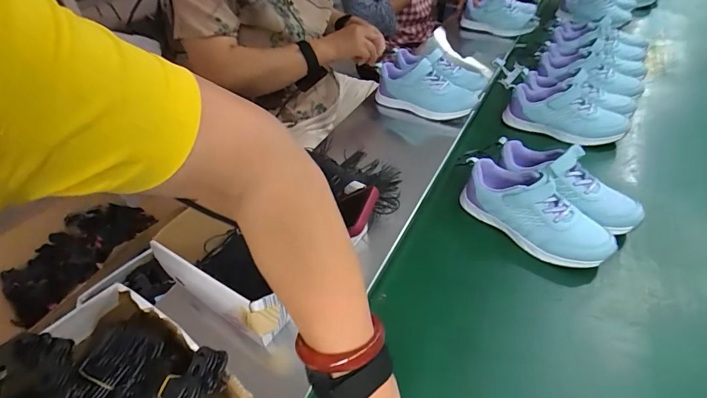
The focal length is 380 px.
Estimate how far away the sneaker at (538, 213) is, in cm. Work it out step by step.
Edge pixels: (473, 161), (612, 254)
Real size across the line of sight ≈ 24.3 cm
Size in the image = sqrt((612 - 473)^2 + (254 - 161)^2) = 167 px
Distance from the camera = focal length * real size / size in the image = 380 * 24.3 / 167 = 55.3 cm
